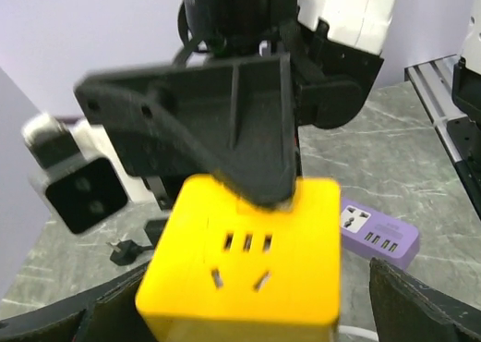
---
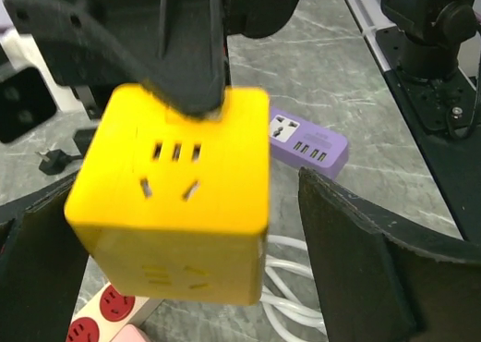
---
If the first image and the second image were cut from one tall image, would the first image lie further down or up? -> Up
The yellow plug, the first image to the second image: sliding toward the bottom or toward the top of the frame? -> Toward the top
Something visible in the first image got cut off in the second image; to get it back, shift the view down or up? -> Up
